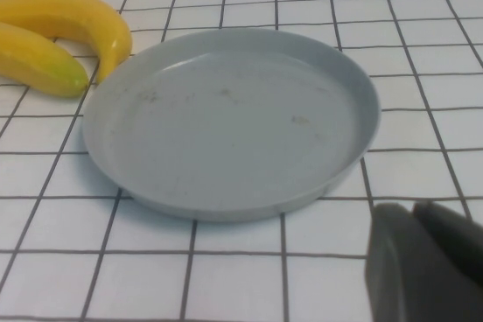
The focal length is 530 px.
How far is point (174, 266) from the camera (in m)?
0.276
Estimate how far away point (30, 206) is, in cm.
31.7
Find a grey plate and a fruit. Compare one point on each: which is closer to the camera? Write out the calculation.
Grey plate: at (221, 125), depth ~ 35.4 cm
Fruit: at (66, 14), depth ~ 43.0 cm
Compare the depths: 35.4 < 43.0
Closer to the camera: grey plate
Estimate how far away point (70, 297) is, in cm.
26.8
